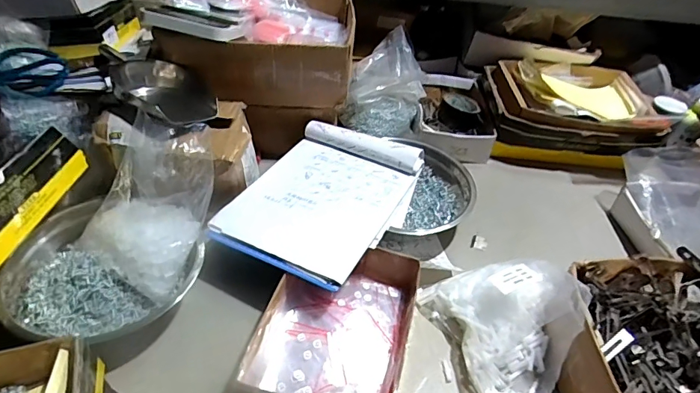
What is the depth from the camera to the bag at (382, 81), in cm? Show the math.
Opposite edges: (399, 25), (399, 136)
Physical size across the view ≈ 23.8 cm
Size in pixels = 136 - 25 = 111 px
Focal length ≈ 450 px
Distance = focal length × physical size / size in pixels = 450 × 23.8 / 111 = 96.5 cm
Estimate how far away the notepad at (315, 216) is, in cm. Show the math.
Opposite edges: (208, 232), (422, 150)
Physical size across the view ≈ 36.1 cm
Size in pixels = √((422 - 208)² + (232 - 150)²) = 229 px
Distance = focal length × physical size / size in pixels = 450 × 36.1 / 229 = 70.9 cm
